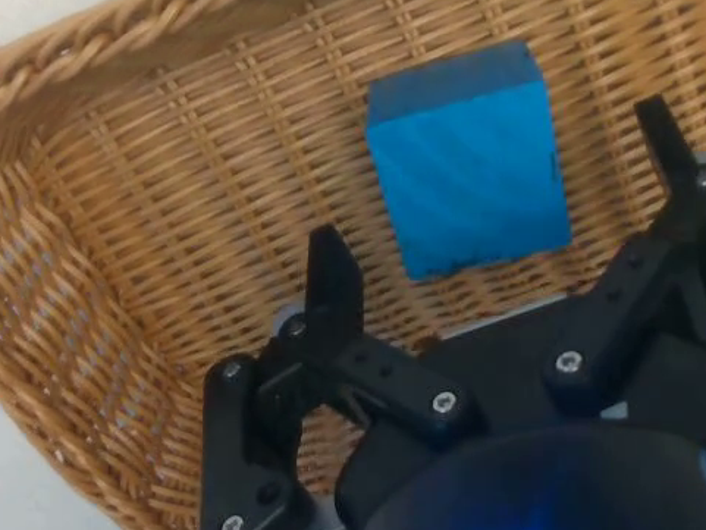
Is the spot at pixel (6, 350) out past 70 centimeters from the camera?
Nope
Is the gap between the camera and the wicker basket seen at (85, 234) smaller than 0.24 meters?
Nope
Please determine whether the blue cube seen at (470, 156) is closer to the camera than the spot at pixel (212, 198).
Yep
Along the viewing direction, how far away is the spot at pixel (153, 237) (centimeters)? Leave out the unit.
32.3
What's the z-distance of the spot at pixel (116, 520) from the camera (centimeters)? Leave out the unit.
32.7
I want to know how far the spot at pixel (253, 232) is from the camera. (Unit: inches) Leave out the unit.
12.6
